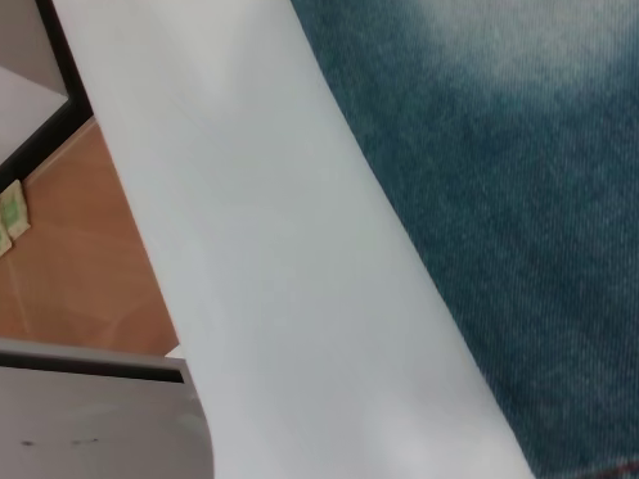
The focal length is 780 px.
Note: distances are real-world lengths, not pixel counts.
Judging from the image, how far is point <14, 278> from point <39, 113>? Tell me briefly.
Roughly 30.7 cm in a straight line.
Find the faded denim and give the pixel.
<547, 153>
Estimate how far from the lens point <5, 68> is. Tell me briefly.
132.8 cm or so.
